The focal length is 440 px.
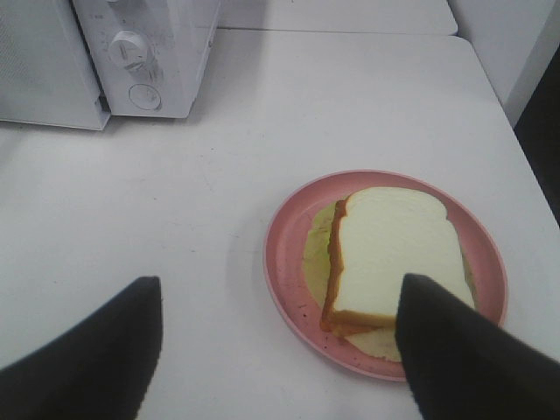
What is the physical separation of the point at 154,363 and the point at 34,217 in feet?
1.314

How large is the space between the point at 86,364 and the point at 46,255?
39.2 cm

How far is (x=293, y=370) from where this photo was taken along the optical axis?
0.348 metres

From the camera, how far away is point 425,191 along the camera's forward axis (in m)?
0.451

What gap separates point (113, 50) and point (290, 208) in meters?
0.240

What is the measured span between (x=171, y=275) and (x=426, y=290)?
33.3 centimetres

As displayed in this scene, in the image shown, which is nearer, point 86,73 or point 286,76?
point 86,73

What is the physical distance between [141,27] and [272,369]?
1.137 ft

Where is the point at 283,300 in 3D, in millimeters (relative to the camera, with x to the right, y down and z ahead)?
(3, 94, 381)

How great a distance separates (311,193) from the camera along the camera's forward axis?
443 millimetres

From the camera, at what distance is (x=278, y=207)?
0.422m

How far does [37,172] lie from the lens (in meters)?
0.490

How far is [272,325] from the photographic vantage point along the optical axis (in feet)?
1.223

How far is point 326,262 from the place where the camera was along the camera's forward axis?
38.3 centimetres

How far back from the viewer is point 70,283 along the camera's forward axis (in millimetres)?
398

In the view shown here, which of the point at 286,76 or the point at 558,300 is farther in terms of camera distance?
the point at 286,76

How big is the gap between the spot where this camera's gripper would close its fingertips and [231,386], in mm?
253

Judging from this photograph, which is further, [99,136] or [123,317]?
[99,136]

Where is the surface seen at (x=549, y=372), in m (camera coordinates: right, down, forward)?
(0.045, 0.030, 0.073)

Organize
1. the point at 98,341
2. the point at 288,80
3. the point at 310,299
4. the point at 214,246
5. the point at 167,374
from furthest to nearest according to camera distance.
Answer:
the point at 288,80 → the point at 214,246 → the point at 310,299 → the point at 167,374 → the point at 98,341

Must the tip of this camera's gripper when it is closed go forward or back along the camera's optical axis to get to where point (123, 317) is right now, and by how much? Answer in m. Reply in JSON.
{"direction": "back", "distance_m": 0.028}

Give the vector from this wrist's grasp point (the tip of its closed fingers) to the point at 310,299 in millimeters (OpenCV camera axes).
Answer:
(26, 63, 264)

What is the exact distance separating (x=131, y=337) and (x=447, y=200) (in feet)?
1.300

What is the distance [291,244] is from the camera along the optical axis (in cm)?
42.0

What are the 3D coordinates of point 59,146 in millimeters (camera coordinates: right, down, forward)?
(-259, -55, 518)

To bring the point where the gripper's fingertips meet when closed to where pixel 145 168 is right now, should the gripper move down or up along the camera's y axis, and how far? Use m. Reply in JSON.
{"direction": "up", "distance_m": 0.059}

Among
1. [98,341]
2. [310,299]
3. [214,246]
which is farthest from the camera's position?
[214,246]
